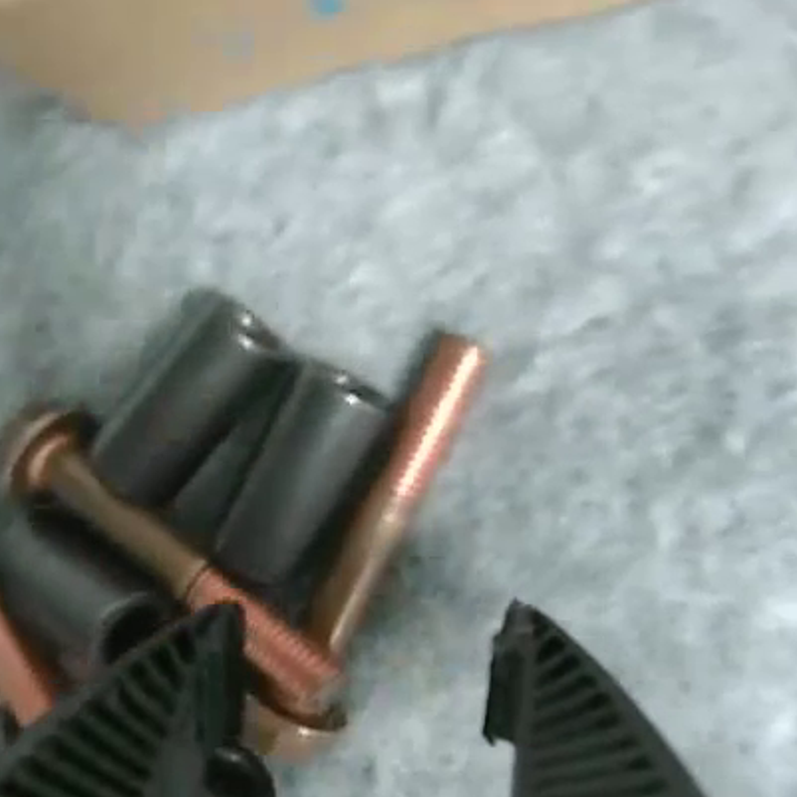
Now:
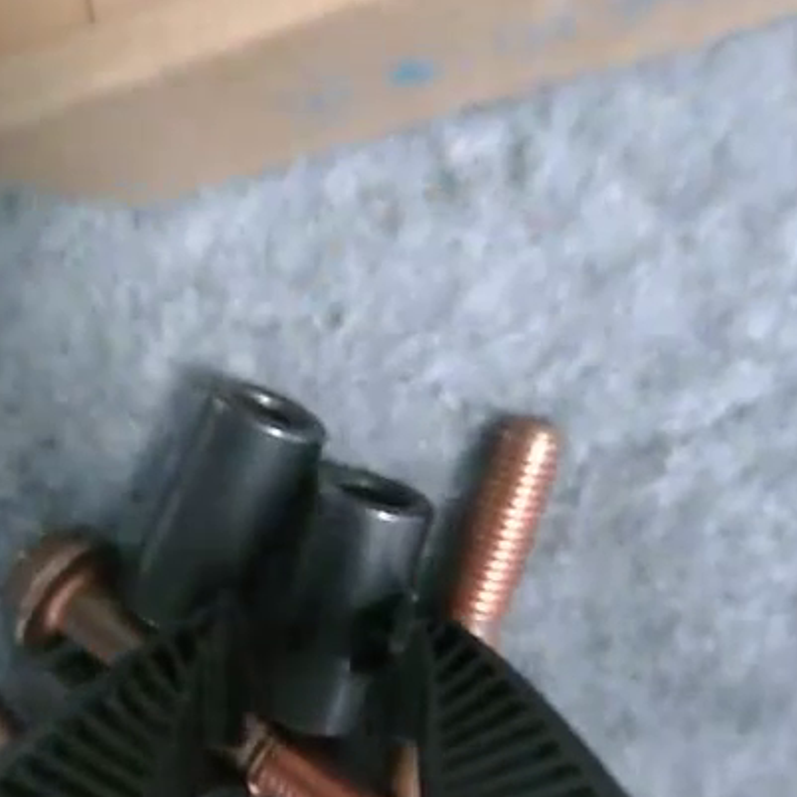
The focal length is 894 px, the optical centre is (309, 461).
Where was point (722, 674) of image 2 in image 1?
[572, 549]
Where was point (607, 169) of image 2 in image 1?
[502, 114]
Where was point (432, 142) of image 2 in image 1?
[367, 84]
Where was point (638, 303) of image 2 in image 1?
[521, 225]
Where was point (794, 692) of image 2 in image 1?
[627, 567]
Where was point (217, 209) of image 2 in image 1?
[193, 134]
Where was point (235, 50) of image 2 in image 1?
out of view
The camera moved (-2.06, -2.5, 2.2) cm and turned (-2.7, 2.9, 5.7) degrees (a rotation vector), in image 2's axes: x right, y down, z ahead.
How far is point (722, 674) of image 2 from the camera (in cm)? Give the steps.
In image 1: (572, 549)
Lens distortion: small
With the camera's turn undone = (572, 549) rotated by (2.7, -2.9, -5.7) degrees = (528, 482)
Disparity in x = 528 − 722 = -194 px
Pixels from centre = 528 − 309 = 219 px
Depth = (focal length × move right − pixels from centre × move ahead) / disparity = (894 × (-2.06) − 219 × 2.2) / (-194) = (-1841.64 − 481.8) / (-194) = -2323.44 / (-194) = 12.0 cm
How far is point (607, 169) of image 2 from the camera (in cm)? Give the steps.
In image 1: (502, 114)
Lens distortion: small
With the camera's turn undone = (502, 114) rotated by (2.7, -2.9, -5.7) degrees = (421, 52)
Disparity in x = 421 − 607 = -186 px
Pixels from centre = 421 − 309 = 112 px
Depth = (focal length × move right − pixels from centre × move ahead) / disparity = (894 × (-2.06) − 112 × 2.2) / (-186) = (-1841.64 − 246.4) / (-186) = -2088.04 / (-186) = 11.2 cm
